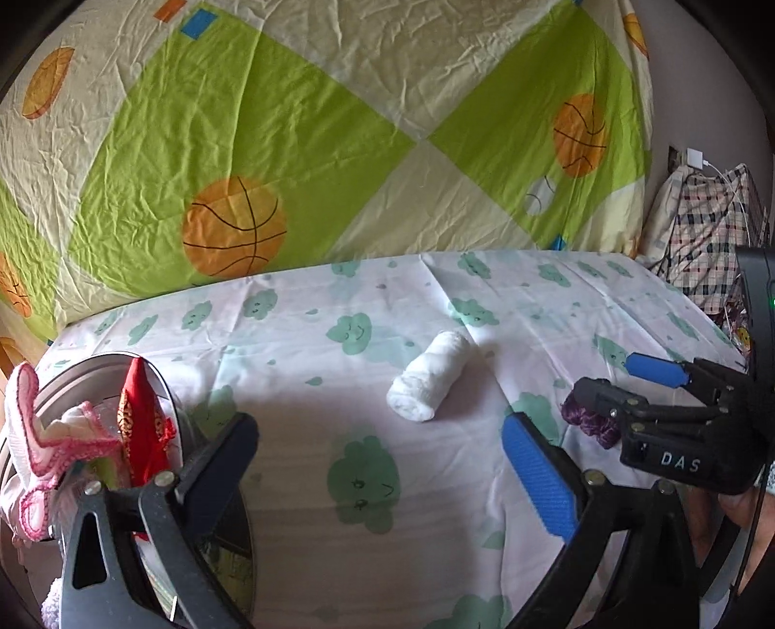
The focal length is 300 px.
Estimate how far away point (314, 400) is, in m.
0.218
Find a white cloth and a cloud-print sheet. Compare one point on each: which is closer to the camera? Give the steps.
White cloth: pixel (415, 394), depth ≈ 18.4 cm
Cloud-print sheet: pixel (383, 520), depth ≈ 14.2 cm
Compare the depths: 14.2 < 18.4
Closer: cloud-print sheet
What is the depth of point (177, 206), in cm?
28.1
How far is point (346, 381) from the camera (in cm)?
23.2
